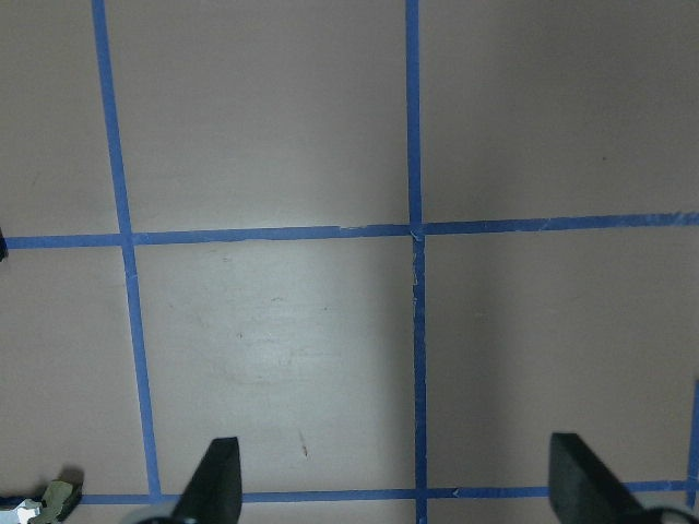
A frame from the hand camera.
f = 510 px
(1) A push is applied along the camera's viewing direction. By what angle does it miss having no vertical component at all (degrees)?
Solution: 80
